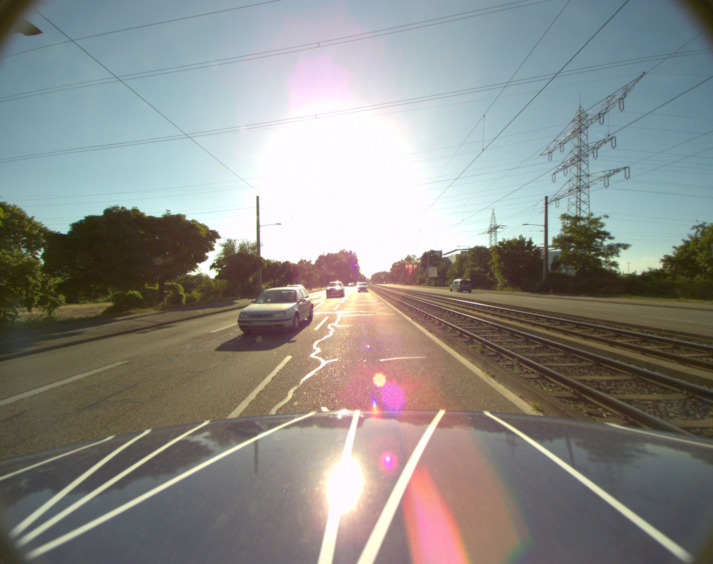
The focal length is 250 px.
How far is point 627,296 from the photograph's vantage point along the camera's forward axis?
20355 millimetres

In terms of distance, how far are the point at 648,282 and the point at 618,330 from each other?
19574 millimetres

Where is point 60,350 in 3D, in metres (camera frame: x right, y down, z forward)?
(-7.97, 1.77, 6.71)

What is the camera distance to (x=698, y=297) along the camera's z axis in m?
17.1

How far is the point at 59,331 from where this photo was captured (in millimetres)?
8806

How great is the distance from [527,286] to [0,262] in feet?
166

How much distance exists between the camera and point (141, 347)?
23.2 ft

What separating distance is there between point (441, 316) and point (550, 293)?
78.2 ft

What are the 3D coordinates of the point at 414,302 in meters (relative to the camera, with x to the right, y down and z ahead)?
(4.56, 1.43, 20.25)

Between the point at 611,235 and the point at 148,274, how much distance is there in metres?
39.4

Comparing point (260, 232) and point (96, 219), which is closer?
point (96, 219)

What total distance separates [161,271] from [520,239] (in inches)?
1589

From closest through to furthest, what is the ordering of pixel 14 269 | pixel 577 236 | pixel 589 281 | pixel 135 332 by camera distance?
pixel 135 332, pixel 14 269, pixel 589 281, pixel 577 236

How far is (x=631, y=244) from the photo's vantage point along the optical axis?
2536 centimetres

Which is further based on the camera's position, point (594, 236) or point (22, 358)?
point (594, 236)

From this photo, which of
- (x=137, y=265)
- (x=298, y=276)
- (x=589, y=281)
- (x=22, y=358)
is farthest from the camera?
(x=298, y=276)

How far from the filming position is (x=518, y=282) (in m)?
35.4

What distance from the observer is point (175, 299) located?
1544 inches

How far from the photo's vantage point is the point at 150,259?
536 inches

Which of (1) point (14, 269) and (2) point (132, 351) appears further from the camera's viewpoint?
(1) point (14, 269)

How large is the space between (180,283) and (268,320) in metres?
43.0

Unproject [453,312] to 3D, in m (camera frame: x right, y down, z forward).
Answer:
(5.25, 1.53, 13.72)

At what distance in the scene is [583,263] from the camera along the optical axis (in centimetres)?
2611
